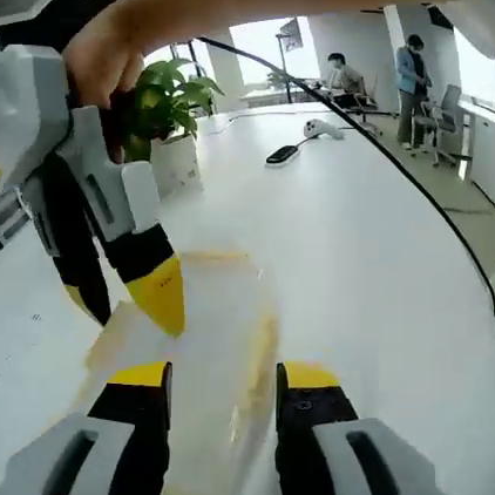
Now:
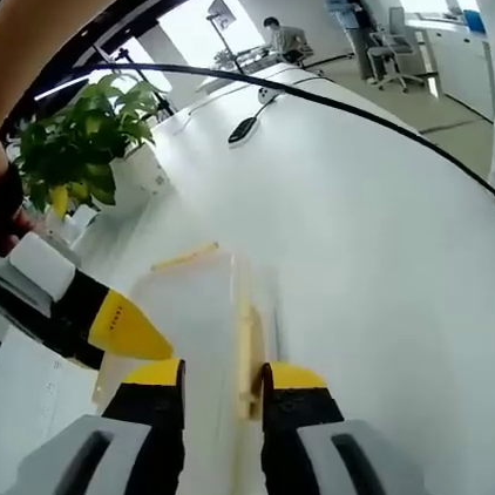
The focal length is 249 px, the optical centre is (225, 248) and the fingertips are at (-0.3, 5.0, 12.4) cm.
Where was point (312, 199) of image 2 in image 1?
[333, 240]
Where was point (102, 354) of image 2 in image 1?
[110, 314]
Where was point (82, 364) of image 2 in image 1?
[91, 314]
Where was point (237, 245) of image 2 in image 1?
[255, 258]
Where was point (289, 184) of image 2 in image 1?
[315, 220]
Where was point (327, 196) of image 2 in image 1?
[347, 241]
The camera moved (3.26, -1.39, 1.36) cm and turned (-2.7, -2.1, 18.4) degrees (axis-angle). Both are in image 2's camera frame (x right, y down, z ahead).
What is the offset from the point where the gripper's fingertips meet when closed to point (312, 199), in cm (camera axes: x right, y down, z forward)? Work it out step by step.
Same point in image 1: (333, 240)
Lens distortion: too large to triangulate
Estimated depth ≈ 27.1 cm
Right of the camera ≈ 10.1 cm
Down from the camera ≈ -5.6 cm
Offset = (right, down, depth) - fingertips = (10.1, -5.6, 27.1) - (-0.3, 5.0, 12.4) = (10.4, -10.6, 14.7) cm
Between the fingers? no
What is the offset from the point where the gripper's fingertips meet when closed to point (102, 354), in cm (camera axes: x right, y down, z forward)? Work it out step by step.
Same point in image 1: (110, 314)
Lens distortion: too large to triangulate
Estimated depth ≈ 15.5 cm
Right of the camera ≈ -9.0 cm
Down from the camera ≈ 7.8 cm
Offset = (right, down, depth) - fingertips = (-9.0, 7.8, 15.5) - (-0.3, 5.0, 12.4) = (-8.7, 2.8, 3.1) cm
Between the fingers? no
